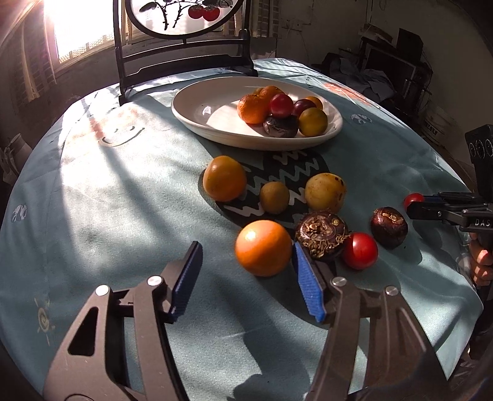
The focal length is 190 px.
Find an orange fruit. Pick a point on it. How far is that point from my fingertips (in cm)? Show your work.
Where the fingertips would meet: at (246, 245), depth ~ 13.1 cm
Orange fruit: at (225, 177), depth ~ 15.2 cm
Forward = object depth - fingertip depth = 15.2 - 13.1 = 2.1 cm
Right of the fingertips ~ -1.7 cm
Down from the fingertips ~ -5.0 cm
Distance = sqrt(forward**2 + right**2 + down**2) = sqrt(2.1**2 + (-1.7)**2 + (-5.0)**2) = 5.7 cm
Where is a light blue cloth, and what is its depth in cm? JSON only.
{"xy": [101, 215], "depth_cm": 14.6}
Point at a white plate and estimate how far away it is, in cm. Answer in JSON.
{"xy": [204, 106], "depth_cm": 28.2}
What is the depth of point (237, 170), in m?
0.158
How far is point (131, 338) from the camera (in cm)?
8.5
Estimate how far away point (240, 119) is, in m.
0.258
